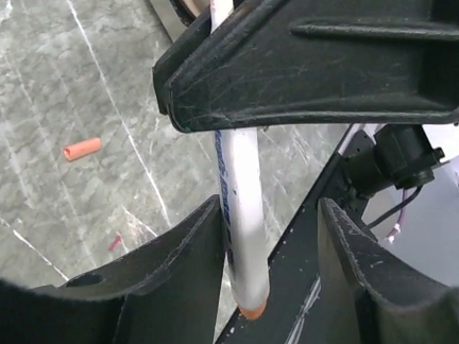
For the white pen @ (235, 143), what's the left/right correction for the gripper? Left by 0.8 centimetres
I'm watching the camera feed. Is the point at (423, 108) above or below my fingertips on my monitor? Above
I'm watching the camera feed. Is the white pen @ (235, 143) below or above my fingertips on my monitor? Above
